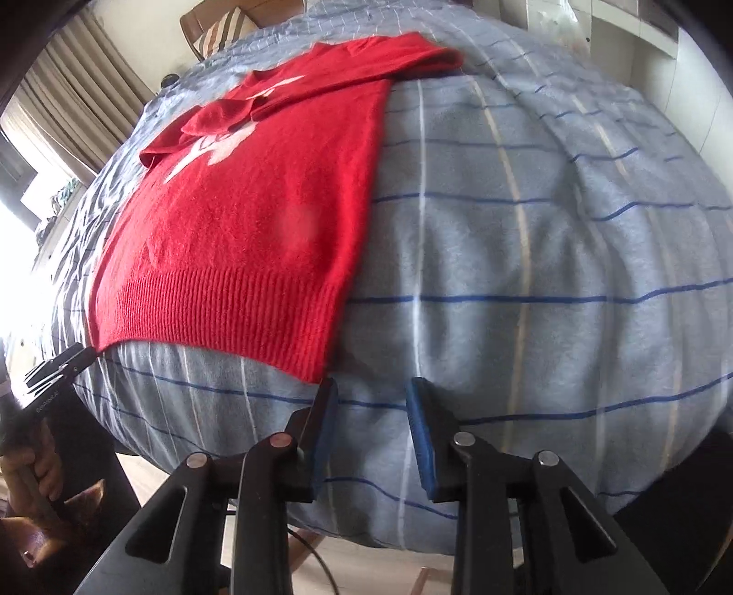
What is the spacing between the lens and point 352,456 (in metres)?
0.11

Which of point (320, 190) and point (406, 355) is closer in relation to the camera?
point (406, 355)

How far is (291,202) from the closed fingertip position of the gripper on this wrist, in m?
0.11

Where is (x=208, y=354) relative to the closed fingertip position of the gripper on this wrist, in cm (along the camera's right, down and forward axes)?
(-8.8, -1.5, 0.3)

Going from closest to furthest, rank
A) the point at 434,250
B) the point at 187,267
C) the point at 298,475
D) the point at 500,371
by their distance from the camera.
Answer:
the point at 298,475
the point at 500,371
the point at 434,250
the point at 187,267

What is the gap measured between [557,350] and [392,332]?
66 millimetres

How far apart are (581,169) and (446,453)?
0.567 ft

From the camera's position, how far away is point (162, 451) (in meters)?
0.14

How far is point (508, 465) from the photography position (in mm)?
67

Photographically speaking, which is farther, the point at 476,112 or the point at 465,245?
the point at 476,112

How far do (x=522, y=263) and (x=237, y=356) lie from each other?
13.8cm

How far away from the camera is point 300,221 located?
0.438 ft

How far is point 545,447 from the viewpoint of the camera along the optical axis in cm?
8.4

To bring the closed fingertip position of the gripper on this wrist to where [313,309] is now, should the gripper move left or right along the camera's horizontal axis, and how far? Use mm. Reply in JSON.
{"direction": "left", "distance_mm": 25}

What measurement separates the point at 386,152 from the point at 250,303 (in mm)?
118

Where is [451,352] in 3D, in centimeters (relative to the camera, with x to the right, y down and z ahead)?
(3.0, 1.4, 10.2)

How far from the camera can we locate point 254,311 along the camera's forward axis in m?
0.12

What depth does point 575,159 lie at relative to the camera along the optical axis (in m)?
0.12

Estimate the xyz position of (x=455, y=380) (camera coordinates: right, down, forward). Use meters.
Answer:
(0.031, 0.024, 0.100)

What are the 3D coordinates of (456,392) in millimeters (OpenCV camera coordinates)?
(32, 29, 99)

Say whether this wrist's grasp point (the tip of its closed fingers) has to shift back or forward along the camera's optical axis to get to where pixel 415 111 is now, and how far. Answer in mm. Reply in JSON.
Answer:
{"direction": "forward", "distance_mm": 39}

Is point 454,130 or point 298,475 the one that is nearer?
point 298,475

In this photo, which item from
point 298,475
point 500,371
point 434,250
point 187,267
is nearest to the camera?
point 298,475

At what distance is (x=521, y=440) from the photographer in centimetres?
8.8

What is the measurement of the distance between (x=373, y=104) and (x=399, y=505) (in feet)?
0.82

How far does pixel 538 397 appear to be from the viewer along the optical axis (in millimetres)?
89

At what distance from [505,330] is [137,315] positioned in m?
0.22
